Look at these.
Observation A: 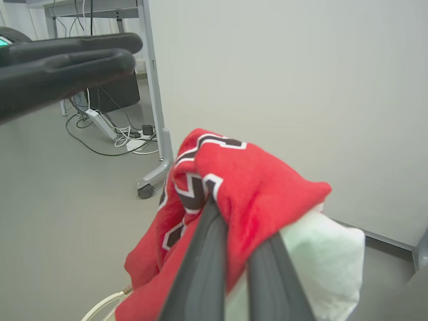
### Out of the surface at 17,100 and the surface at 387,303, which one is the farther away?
the surface at 387,303

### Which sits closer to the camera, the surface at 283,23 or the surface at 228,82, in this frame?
the surface at 283,23

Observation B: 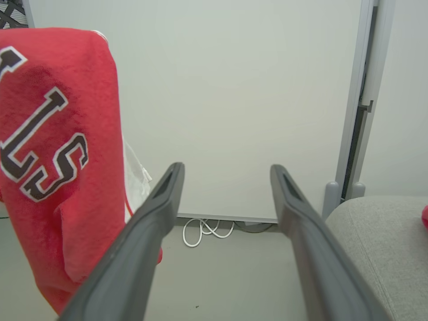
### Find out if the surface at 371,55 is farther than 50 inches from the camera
no

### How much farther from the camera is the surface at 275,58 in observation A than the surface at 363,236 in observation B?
9.0 inches

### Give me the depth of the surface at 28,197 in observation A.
38.5 inches

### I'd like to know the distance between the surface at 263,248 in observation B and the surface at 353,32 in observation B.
28.1 inches

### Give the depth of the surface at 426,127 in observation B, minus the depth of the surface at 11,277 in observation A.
-3.8 inches

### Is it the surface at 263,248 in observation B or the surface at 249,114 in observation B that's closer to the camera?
the surface at 249,114 in observation B

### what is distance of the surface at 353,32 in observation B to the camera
20.4 inches

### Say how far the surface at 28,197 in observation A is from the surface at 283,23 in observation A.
45.9 inches

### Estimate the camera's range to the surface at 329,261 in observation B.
2.3 inches

